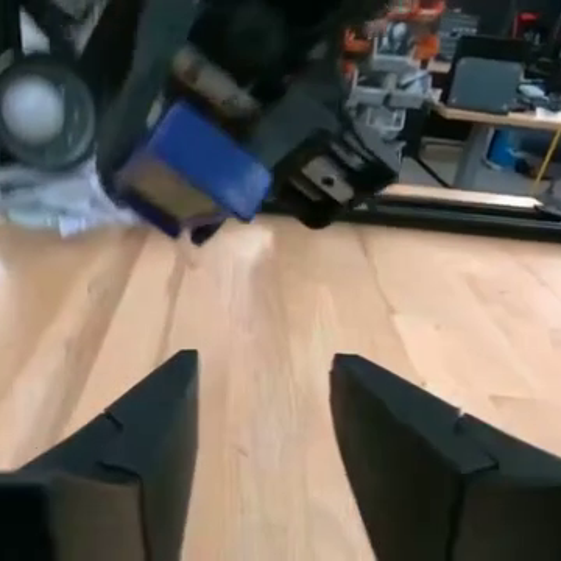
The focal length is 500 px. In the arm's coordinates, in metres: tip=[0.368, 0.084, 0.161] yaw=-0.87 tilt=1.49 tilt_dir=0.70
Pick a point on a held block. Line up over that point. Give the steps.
Held block: pixel (187, 164)
Going straight down, the gripper lands: below the picture
Offset right in the picture: about -0.019 m
Offset up in the picture: about 0.047 m
Picture right, in the arm's axes = (cos(yaw), sin(yaw)) = (cos(-0.87), sin(-0.87)) = (0.645, -0.764)
Picture up, in the arm's axes = (-sin(yaw), cos(yaw)) = (0.764, 0.645)
Move = offset right * picture right + offset up * picture up = -0.019 * (0.645, -0.764) + 0.047 * (0.764, 0.645) = (0.024, 0.045) m
Goal = tip + move = (0.368, 0.084) + (0.024, 0.045) = (0.392, 0.129) m
Length of the move = sqrt(0.024^2 + 0.045^2) = 0.051 m
Lined up already (within 0.02 m)? 0.051 >= 0.02, so no
